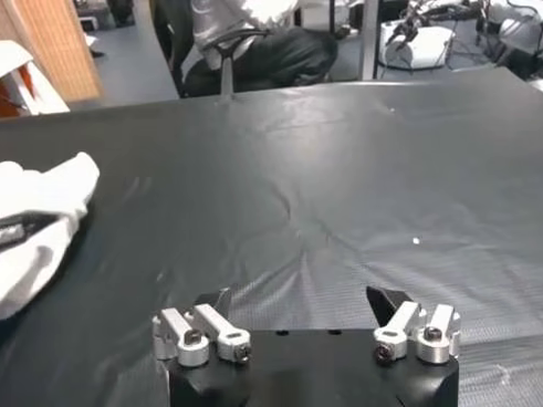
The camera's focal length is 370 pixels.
I want to know how far the point at 280,158 is from the camera. [millimeters] Leave out the unit.
Answer: 484
What's the depth to the point at 522,278, in millimeters? Leave out the unit.
Answer: 308
Taking the point at 289,223 as the reference, how far behind it is the point at 372,66 in depth, in millimeters? Leave out the unit.
Answer: 1261
What distance separates the point at 372,66 from the point at 522,278, in millimeters? Leave out the unit.
Answer: 1528
What's the distance from my viewpoint to the point at 469,138, in millimeters? Leave out the unit.
Answer: 473
Estimate how far from the lens the point at 37,359 is. [millimeters] Leave out the unit.
Answer: 303
